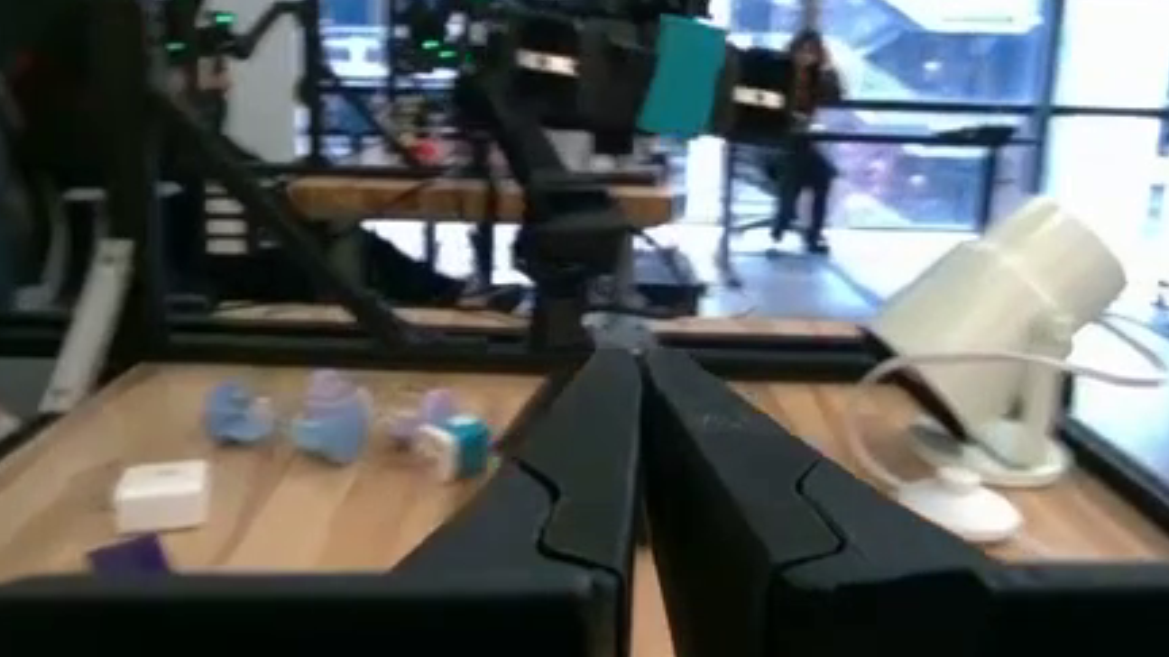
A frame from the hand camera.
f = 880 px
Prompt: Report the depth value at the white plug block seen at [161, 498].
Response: 48.4 centimetres.

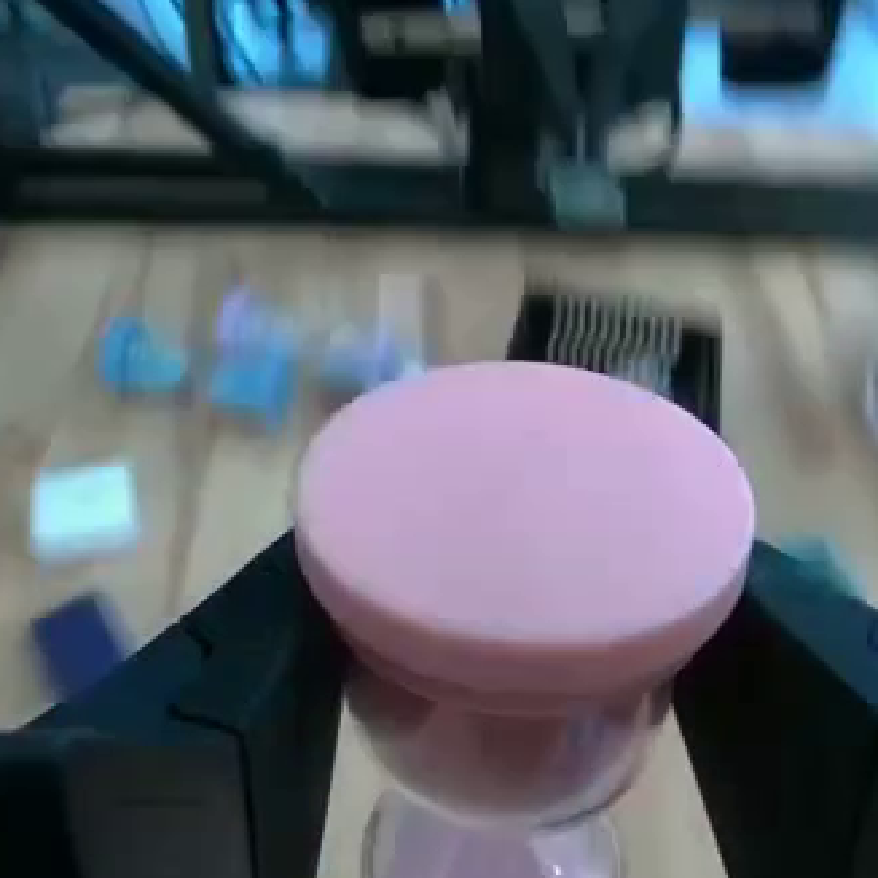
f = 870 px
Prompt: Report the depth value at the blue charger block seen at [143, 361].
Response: 49.2 centimetres.

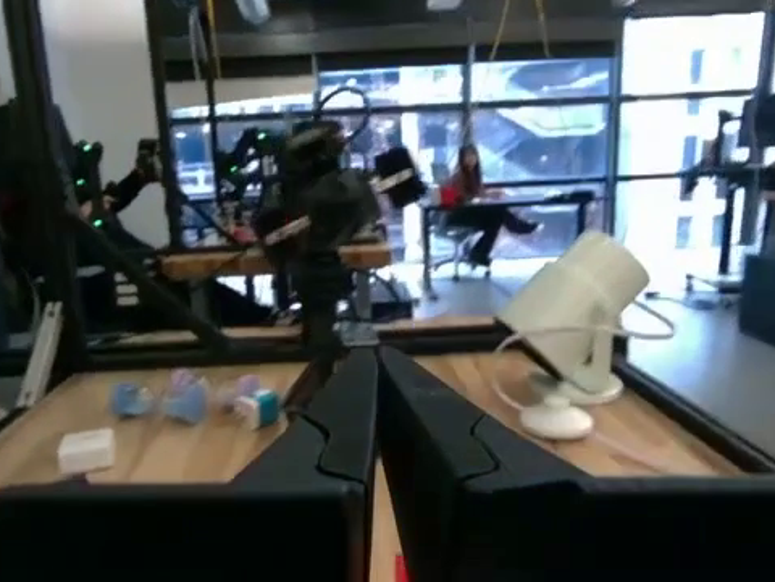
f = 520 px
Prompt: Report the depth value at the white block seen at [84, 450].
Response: 49.0 centimetres.

